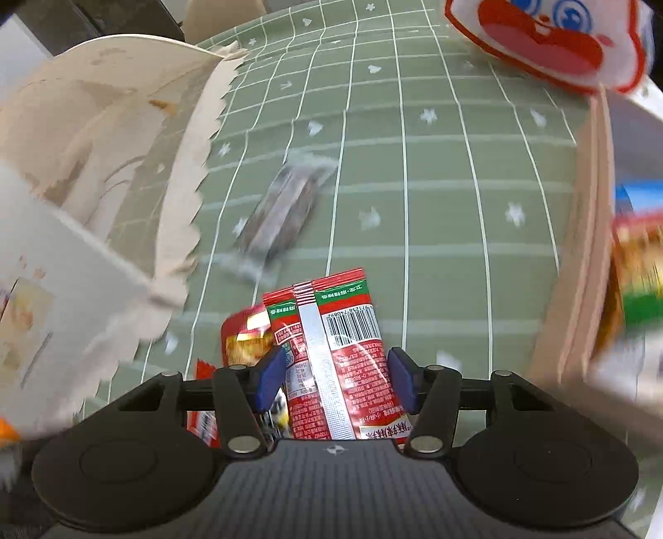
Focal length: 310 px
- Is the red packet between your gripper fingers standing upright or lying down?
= It is lying down on the cloth.
- In this picture, how far from the camera is the spot at pixel 110,306 (centimeters)?
= 22.1
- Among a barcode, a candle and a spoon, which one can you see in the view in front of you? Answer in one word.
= Barcode
- Which is the more faraway one, the green checked tablecloth at 435,186 or the point at 580,248?
= green checked tablecloth
- Camera distance of the point at 281,216 (centimeters)?
= 22.8
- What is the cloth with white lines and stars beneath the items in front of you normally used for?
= It is normally used to cover and protect a table.
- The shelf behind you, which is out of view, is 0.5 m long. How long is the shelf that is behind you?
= 0.5 m
